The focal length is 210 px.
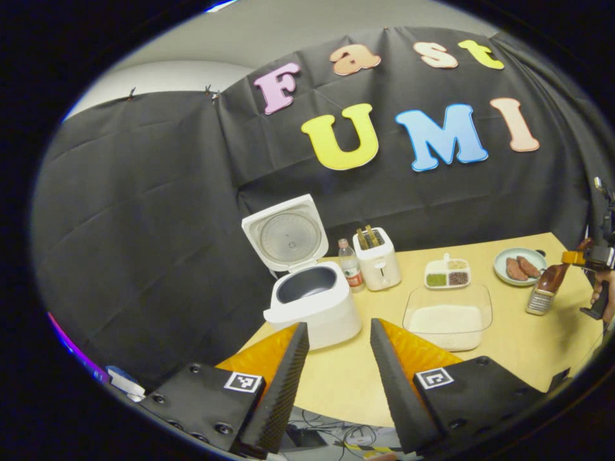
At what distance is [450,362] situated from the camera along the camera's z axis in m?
0.059

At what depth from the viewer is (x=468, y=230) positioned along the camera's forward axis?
2.618 feet

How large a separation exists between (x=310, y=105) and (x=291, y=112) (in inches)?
4.78

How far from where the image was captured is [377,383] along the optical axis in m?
0.350

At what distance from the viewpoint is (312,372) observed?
0.460 metres

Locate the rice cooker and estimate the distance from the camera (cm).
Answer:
(312, 307), 49.5 cm

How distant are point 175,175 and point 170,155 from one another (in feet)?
0.491

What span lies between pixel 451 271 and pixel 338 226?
2.200 ft

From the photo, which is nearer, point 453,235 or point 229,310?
point 453,235

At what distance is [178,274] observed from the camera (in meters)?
0.861

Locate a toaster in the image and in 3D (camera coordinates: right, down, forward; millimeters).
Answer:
(377,259), at (244, 117, 681)

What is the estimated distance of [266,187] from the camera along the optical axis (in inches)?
48.33

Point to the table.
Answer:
(526, 346)

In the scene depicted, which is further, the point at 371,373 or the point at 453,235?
the point at 453,235

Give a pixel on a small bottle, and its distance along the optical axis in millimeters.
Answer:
(348, 266), 759 millimeters

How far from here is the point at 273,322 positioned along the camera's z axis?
495 mm

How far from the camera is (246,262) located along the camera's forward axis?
1230mm

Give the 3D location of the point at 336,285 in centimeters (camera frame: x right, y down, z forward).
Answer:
(8.8, 19.5, 61.5)

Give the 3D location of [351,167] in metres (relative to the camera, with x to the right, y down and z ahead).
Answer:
(0.208, -0.354, 0.948)

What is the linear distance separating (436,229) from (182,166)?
1.443 metres

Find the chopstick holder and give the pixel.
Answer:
(538, 301)

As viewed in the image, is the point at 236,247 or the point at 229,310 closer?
the point at 229,310

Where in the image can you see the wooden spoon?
(551,277)
